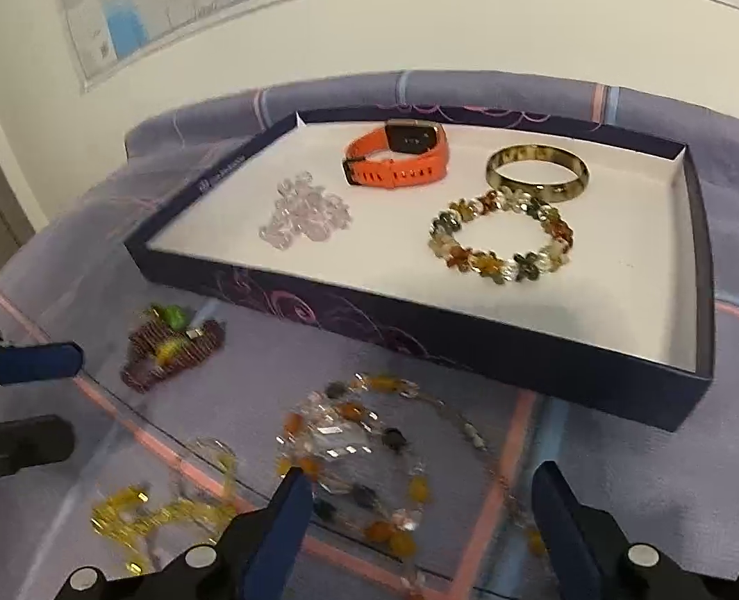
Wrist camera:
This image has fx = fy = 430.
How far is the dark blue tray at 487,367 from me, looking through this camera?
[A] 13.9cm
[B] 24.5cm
A
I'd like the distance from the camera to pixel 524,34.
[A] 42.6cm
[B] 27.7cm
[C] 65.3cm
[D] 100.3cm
B
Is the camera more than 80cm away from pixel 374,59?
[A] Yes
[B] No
B
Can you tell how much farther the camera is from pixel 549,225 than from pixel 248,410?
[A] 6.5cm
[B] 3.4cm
B
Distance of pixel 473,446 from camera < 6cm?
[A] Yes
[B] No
B
